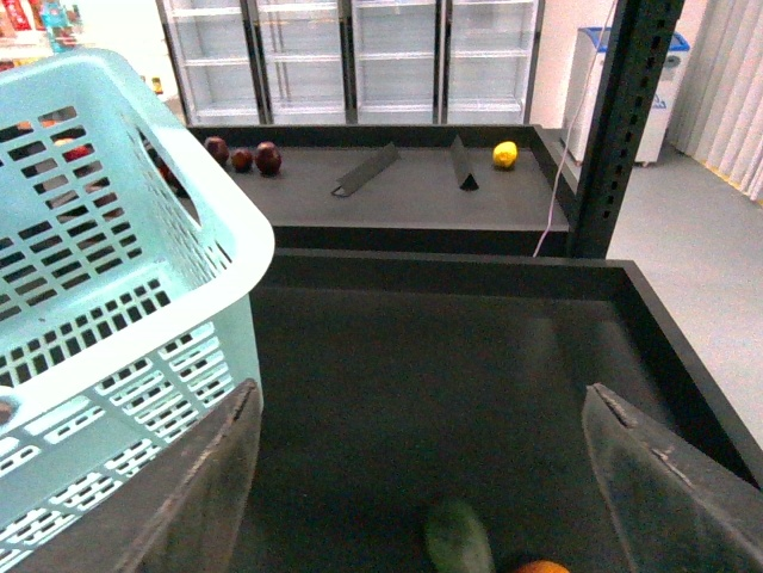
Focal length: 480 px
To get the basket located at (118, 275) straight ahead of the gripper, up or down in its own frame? down
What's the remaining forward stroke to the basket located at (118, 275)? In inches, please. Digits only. 12.0
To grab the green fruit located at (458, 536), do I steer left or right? right
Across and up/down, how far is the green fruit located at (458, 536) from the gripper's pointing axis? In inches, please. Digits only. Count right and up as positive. [2.4, -13.3]
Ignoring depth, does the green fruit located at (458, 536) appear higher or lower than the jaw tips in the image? Lower
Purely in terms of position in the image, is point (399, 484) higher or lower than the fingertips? Lower
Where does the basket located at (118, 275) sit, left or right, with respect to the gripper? left
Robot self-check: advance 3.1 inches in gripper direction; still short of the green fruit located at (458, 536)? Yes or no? Yes
